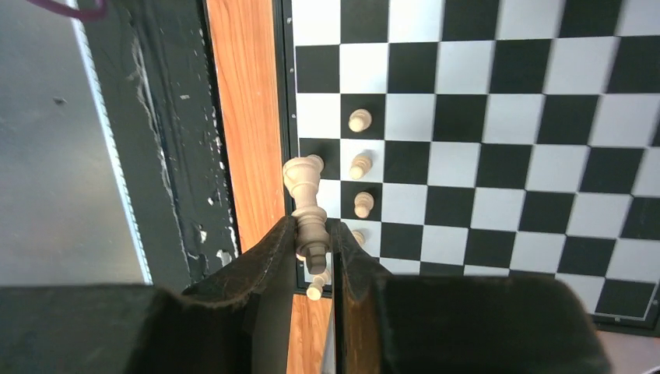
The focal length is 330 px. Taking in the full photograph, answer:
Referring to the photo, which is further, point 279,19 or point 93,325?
point 279,19

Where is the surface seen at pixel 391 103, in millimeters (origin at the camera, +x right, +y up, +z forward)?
(49, 62, 253)

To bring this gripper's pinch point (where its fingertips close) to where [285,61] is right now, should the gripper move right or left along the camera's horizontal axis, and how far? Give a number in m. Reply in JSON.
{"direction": "left", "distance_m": 0.026}

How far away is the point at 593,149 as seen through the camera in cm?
23.5

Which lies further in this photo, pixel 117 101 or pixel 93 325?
pixel 117 101

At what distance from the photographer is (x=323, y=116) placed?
0.268m

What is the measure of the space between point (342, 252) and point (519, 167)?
8.14 inches

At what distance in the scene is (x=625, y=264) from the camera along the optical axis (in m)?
0.257

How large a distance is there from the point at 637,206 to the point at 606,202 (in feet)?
0.067

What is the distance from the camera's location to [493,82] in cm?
23.4

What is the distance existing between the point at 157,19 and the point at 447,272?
336mm

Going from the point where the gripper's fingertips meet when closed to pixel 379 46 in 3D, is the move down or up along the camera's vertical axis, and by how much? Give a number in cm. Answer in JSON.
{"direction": "up", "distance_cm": 11.9}

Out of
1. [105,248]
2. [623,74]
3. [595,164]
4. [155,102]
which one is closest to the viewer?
[623,74]

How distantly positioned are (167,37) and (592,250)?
39.5cm

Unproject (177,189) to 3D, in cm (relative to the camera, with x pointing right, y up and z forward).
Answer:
(-15.5, -0.5, 34.7)

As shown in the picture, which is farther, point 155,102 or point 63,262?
point 63,262

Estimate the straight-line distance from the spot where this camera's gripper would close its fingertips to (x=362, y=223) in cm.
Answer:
14.9

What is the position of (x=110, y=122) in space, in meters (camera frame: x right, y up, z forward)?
(-0.217, 0.063, 0.333)

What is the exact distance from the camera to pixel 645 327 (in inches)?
10.69

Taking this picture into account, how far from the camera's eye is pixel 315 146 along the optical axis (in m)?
0.278

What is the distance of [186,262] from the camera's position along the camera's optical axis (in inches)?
14.75

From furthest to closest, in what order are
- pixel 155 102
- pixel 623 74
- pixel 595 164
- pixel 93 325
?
1. pixel 155 102
2. pixel 595 164
3. pixel 623 74
4. pixel 93 325

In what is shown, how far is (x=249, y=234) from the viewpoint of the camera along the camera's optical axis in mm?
348

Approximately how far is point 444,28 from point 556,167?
130 mm

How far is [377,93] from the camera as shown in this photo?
0.254 metres

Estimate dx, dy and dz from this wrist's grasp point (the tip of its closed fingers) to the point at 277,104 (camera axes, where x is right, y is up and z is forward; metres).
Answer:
(-0.034, 0.084, 0.124)

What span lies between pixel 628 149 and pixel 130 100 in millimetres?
414
